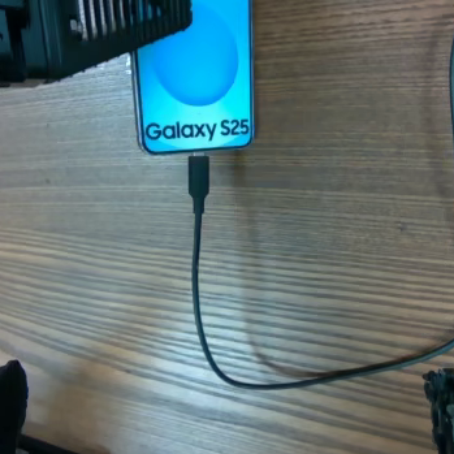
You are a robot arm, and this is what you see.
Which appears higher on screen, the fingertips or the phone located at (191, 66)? the phone located at (191, 66)
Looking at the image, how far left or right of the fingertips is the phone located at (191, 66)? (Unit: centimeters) left: 2.3 cm
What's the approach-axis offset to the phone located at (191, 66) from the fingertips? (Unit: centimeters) 18.6 cm
